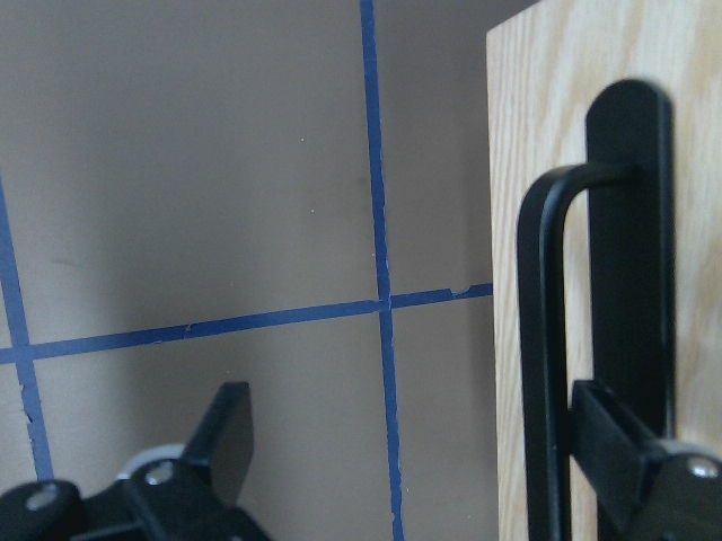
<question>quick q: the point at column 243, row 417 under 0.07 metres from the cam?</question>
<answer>No</answer>
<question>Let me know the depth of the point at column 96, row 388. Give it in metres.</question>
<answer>Roughly 0.35 metres</answer>
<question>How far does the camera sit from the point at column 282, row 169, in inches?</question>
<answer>Roughly 14 inches</answer>
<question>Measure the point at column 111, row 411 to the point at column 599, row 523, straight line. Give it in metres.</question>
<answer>Roughly 0.30 metres</answer>
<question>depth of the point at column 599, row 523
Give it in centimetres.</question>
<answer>Roughly 21 centimetres</answer>
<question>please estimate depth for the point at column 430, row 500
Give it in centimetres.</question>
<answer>Roughly 43 centimetres</answer>
